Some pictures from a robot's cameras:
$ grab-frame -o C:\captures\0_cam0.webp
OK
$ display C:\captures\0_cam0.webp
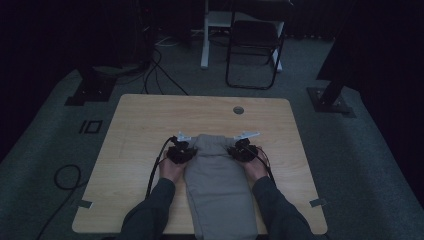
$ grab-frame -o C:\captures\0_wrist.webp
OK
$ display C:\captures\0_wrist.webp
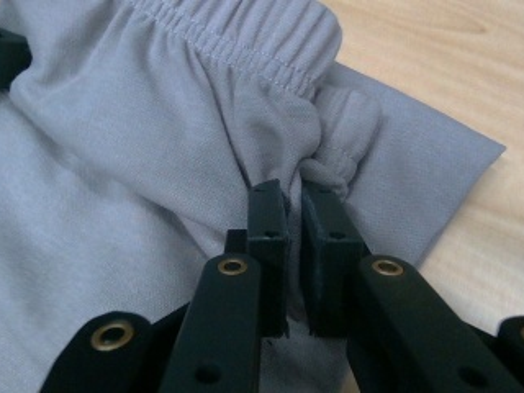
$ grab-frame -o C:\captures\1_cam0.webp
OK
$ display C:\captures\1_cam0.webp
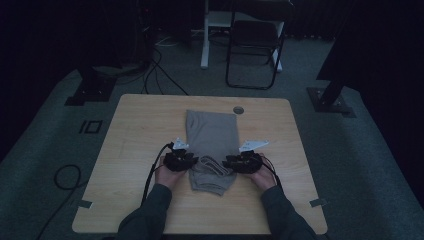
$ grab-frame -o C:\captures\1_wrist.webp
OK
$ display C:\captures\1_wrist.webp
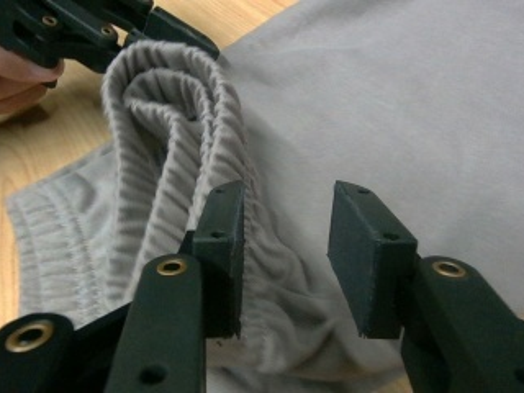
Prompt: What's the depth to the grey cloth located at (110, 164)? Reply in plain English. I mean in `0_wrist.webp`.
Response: Looks like 102 millimeters.

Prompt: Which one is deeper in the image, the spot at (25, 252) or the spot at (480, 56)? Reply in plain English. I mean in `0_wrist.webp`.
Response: The more distant is the spot at (480, 56).

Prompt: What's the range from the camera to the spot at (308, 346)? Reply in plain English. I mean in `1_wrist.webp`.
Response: Depth: 99 millimeters.

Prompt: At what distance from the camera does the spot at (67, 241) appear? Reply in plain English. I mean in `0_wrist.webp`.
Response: It's 100 millimeters away.

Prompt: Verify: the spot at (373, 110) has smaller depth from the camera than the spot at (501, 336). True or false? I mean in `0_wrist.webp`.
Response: false

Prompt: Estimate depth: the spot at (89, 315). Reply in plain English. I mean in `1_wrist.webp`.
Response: I'd say 132 millimeters.

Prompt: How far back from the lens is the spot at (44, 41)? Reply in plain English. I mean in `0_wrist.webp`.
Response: Depth: 119 millimeters.

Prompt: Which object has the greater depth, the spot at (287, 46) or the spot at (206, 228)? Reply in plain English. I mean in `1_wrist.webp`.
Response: The spot at (287, 46), it's more distant.

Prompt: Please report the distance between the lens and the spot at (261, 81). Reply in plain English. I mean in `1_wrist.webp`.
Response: 214 millimeters, roughly.

